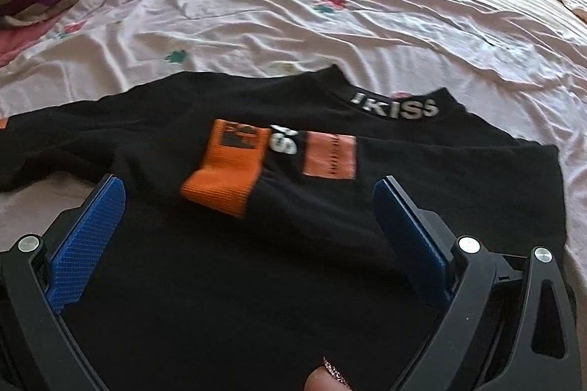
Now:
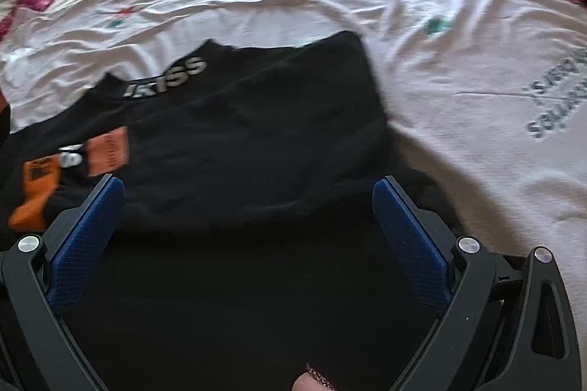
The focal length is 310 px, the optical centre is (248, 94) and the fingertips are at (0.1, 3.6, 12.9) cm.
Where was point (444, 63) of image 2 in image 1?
out of view
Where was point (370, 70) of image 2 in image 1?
[564, 191]
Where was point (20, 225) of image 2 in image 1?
[201, 197]
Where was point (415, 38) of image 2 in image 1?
[586, 174]
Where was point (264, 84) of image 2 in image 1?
[487, 160]
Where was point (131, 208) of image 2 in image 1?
[355, 232]
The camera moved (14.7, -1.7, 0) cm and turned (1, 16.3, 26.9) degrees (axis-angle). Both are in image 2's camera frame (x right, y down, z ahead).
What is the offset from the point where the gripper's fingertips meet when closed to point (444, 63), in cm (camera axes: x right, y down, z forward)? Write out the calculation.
Match in image 1: out of view, so can't triangulate
Depth ≈ 23.8 cm
Right of the camera ≈ 17.7 cm
Down from the camera ≈ -2.8 cm
From the fingertips = (right, down, depth) − fingertips = (17.7, -2.8, 23.8) − (0.1, 3.6, 12.9) = (17.6, -6.4, 10.9) cm
Between the fingers? no
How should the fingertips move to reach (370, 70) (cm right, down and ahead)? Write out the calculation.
Match in image 1: (564, 191)
Lens distortion: too large to triangulate
Depth ≈ 23.3 cm
Right of the camera ≈ 9.7 cm
Down from the camera ≈ -1.9 cm
From the fingertips = (right, down, depth) − fingertips = (9.7, -1.9, 23.3) − (0.1, 3.6, 12.9) = (9.6, -5.5, 10.4) cm
Between the fingers? no
